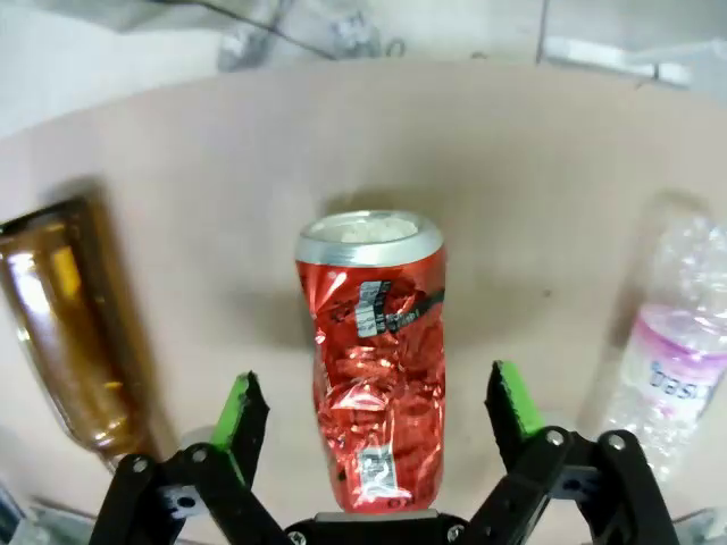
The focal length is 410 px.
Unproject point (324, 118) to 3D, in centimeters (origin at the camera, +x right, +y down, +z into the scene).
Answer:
(-1.5, -6.1, 14.7)

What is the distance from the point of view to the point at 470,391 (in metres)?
0.19

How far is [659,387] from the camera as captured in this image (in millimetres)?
137

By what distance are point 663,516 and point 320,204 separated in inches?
5.94

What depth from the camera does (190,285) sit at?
0.17 meters

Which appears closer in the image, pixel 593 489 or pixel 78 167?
pixel 593 489

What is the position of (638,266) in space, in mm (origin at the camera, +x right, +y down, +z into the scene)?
(126, -7, 160)

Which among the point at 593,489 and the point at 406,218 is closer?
the point at 593,489

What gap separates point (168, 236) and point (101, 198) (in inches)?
1.60

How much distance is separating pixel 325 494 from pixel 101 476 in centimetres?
17.2

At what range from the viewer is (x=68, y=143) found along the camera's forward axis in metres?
0.15

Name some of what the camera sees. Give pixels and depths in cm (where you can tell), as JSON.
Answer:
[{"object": "dented red metal drink can", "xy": [372, 353], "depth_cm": 13.0}, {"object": "brown glass bottle", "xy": [68, 319]}, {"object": "pink label", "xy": [663, 353], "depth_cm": 13.6}]

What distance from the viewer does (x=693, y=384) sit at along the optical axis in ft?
0.41

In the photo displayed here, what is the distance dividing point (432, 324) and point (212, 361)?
11.3 centimetres

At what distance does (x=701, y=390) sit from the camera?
126 mm

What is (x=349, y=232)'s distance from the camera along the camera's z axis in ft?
0.42

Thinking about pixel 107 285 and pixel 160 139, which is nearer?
pixel 160 139

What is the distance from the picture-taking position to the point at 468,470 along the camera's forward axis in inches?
8.17
